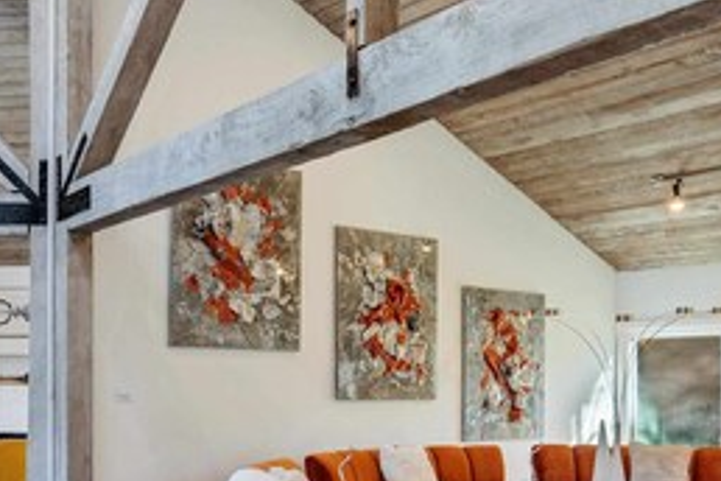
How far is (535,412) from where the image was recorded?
9.85 meters

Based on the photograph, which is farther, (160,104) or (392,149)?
(392,149)

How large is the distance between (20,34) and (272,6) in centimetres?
202

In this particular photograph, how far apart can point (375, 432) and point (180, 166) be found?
4.20 meters

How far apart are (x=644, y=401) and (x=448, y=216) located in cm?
332

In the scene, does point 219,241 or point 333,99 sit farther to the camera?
point 219,241

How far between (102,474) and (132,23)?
3149 mm

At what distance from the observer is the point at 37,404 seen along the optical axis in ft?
21.6

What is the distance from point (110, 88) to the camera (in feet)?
19.7

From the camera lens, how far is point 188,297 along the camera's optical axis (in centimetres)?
741

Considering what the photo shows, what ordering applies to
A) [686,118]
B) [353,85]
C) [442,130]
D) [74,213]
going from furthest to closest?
[442,130] > [686,118] > [74,213] > [353,85]

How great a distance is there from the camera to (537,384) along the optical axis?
9906mm

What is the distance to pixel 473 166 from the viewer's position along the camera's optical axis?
9.57m

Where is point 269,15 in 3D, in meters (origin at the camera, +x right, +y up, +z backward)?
(-0.75, 1.84, -8.16)

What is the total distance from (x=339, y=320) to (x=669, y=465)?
309 cm

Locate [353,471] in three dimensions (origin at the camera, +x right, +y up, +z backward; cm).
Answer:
(-6, -180, -762)

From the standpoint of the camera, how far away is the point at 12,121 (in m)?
8.67

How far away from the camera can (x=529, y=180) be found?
31.9 ft

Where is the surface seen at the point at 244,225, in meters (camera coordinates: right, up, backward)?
(-0.93, 0.12, -7.80)

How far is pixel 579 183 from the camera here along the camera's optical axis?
9.44m

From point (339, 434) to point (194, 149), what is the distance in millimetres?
4028

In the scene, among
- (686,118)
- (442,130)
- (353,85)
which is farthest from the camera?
(442,130)

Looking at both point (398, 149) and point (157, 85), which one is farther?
point (398, 149)
